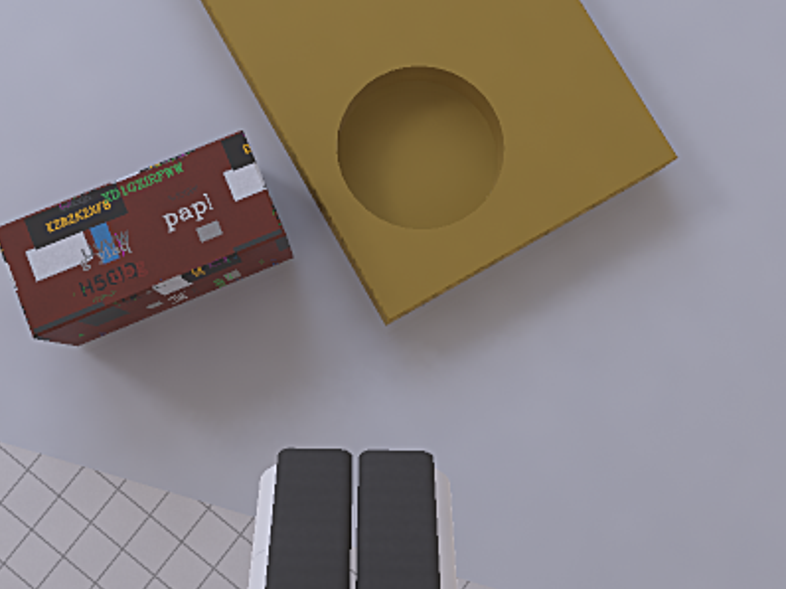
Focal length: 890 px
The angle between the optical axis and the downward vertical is 7 deg.
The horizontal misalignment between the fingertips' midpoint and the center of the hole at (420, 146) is 8.7 cm.
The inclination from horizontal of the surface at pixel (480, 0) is 0 deg.
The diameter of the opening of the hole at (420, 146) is 4.9 cm.
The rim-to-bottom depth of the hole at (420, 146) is 1.2 cm.
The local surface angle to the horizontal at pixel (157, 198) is 0 deg.
